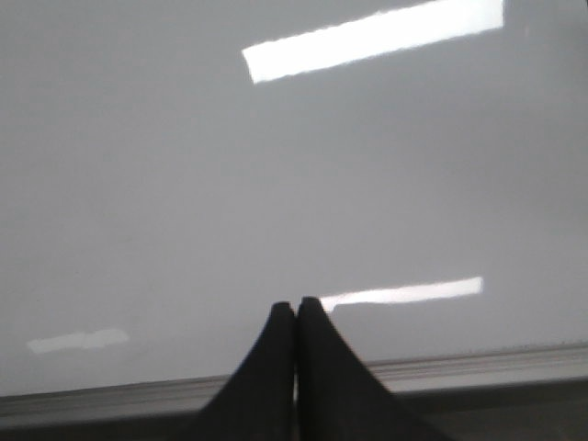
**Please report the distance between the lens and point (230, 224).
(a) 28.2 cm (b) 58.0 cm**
a

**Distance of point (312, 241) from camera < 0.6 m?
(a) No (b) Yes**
b

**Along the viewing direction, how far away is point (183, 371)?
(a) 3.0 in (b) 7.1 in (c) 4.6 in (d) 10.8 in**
d

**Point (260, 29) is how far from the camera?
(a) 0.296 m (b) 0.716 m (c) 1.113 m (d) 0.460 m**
a

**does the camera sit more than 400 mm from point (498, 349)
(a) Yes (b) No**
b

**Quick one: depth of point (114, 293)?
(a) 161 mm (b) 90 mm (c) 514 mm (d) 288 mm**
d

